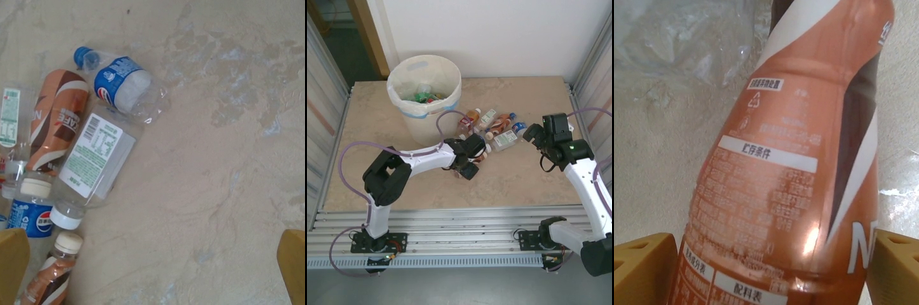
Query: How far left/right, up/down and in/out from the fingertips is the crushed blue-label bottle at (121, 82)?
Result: left 0.039 meters, up 0.012 meters and forward 0.230 meters
